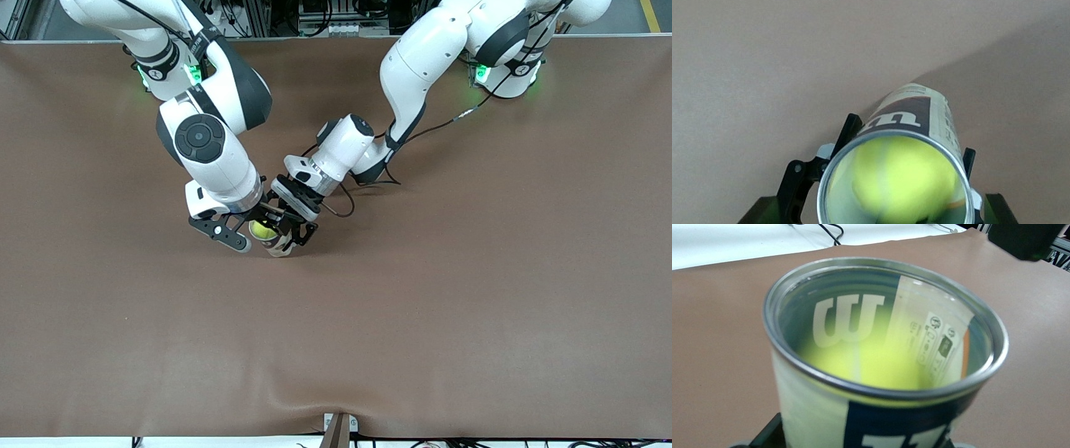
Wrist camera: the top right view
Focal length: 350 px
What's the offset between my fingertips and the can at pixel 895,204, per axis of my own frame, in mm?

5 to the right, then 14 down, then 23 forward

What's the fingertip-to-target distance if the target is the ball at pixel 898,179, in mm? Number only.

24

